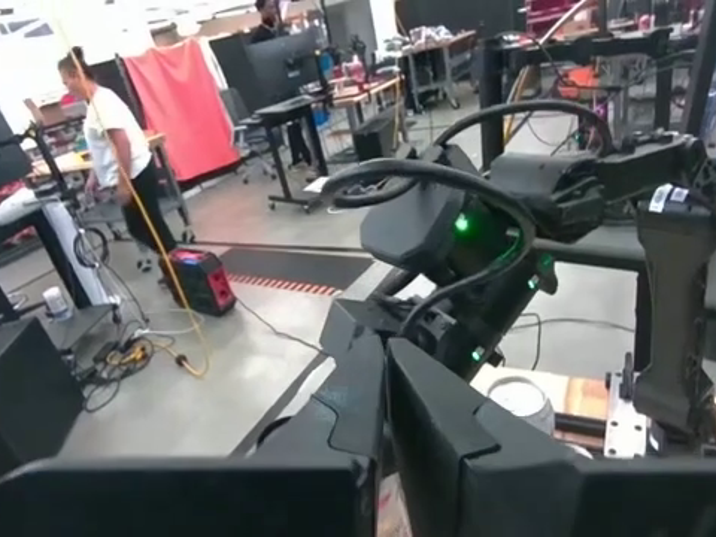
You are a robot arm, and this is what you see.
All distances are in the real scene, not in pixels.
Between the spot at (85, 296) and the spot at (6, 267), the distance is 2.03 meters.
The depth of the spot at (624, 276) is 2.59 meters.
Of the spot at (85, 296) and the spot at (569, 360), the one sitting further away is the spot at (85, 296).
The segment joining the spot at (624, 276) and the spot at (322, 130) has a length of 3.84 meters.
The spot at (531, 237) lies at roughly 0.28 meters from the camera.
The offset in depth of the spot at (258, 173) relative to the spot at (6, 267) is 1.48 meters.
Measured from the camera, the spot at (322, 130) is 5.55 meters away.
